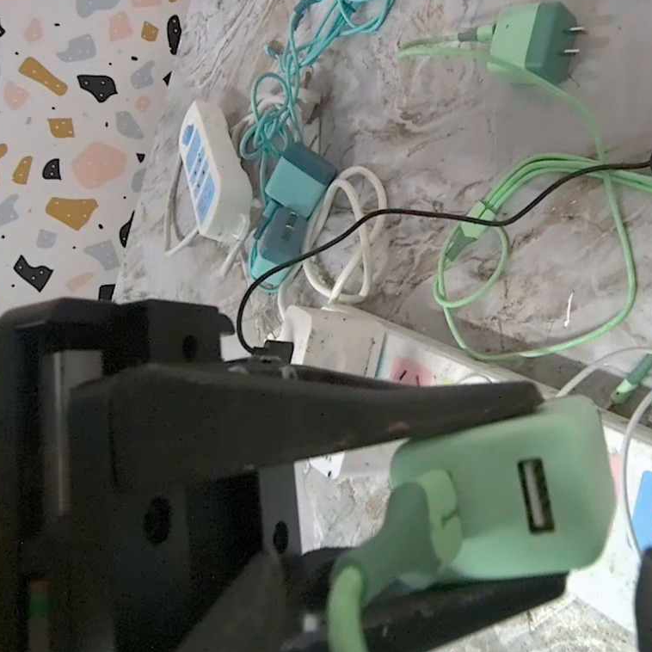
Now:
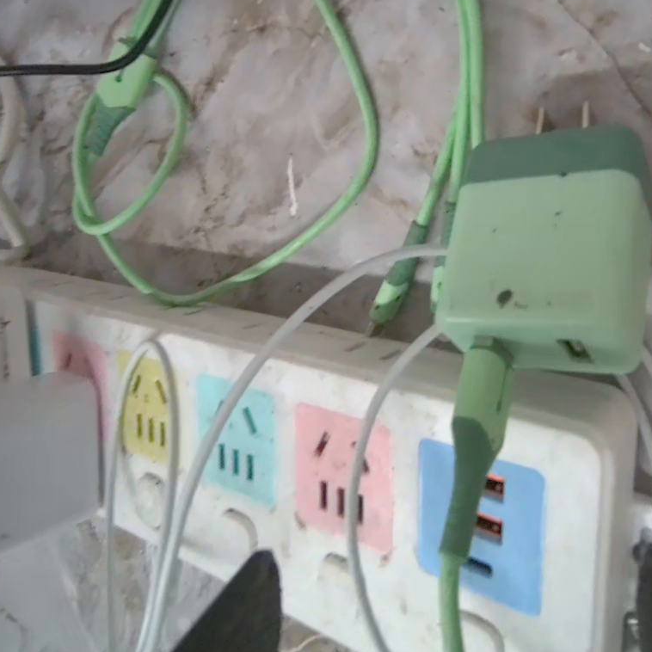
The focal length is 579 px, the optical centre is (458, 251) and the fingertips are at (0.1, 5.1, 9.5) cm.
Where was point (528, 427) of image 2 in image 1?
out of view
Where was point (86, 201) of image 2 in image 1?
[441, 287]
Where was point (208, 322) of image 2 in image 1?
[505, 375]
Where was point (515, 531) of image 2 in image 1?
out of view
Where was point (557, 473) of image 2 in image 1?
out of view
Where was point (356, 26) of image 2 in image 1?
[633, 233]
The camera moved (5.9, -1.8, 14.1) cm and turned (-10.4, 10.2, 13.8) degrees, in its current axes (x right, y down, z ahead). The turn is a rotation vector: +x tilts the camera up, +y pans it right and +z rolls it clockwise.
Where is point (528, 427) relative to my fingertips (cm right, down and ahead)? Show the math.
In image 1: out of view, so can't triangulate
Depth by eye ~ 13.0 cm
Right of the camera ~ 1.6 cm
Down from the camera ~ 3.7 cm
From the fingertips = (right, down, depth) - fingertips = (1.6, 3.7, 13.0) - (0.1, 5.1, 9.5) = (1.5, -1.4, 3.5) cm
Between the fingers? no
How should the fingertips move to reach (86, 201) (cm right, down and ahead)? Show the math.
In image 1: (441, 287)
Lens distortion: small
Corrected for the turn = (441, 287) rotated by (10.4, -10.2, -13.8) degrees = (333, 198)
Parallax in x = 333 - 86 = 247 px
Pixels from centre = 333 - 458 = -125 px
Depth = (focal length * move right - pixels from centre * move ahead) / parallax = (579 * 5.9 - (-125) * 14.1) / 247 = (3416.1 - (-1762.5)) / 247 = 5178.6 / 247 = 21.0 cm
Right of the camera = (x - centre x) * depth / focal length = (86 - 458) * 21.0 / 579 = -13.5 cm
Down from the camera = (y - centre y) * depth / focal length = (201 - 251) * 21.0 / 579 = -1.8 cm
From the fingertips = (right, down, depth) - fingertips = (-13.5, -1.8, 21.0) - (0.1, 5.1, 9.5) = (-13.6, -6.9, 11.5) cm
Between the fingers? no
